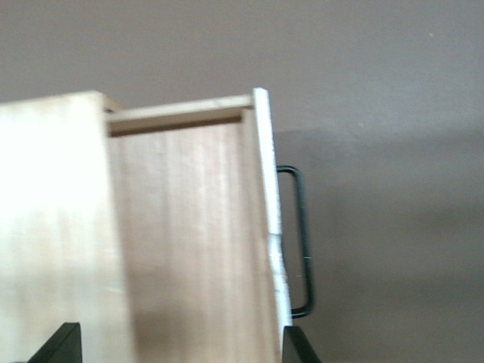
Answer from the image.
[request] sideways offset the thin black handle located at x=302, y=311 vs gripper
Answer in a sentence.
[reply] In the left-right direction, the thin black handle located at x=302, y=311 is displaced from the claw by 15.0 centimetres right.
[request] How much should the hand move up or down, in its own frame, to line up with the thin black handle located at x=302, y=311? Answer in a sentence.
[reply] The TCP, moving up or down in the gripper frame to center on the thin black handle located at x=302, y=311, needs to go 10.2 centimetres down.
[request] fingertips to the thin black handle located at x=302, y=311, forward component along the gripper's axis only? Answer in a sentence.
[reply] Depth-wise, along the approach, the thin black handle located at x=302, y=311 lies in front of the fingers by 31.6 centimetres.
